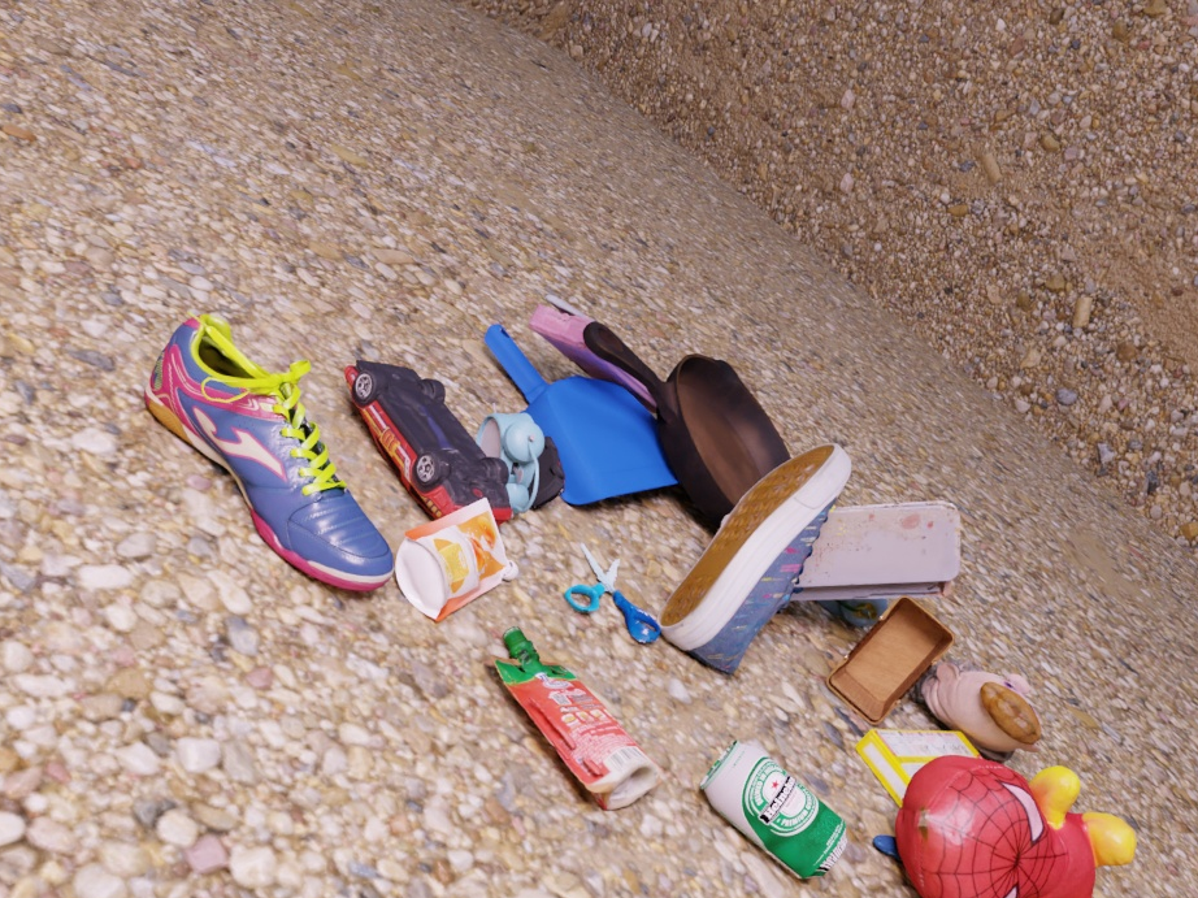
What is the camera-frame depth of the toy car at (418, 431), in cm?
99.7
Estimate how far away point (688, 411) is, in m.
1.216
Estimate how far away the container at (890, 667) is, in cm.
111.2
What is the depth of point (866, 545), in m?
1.087
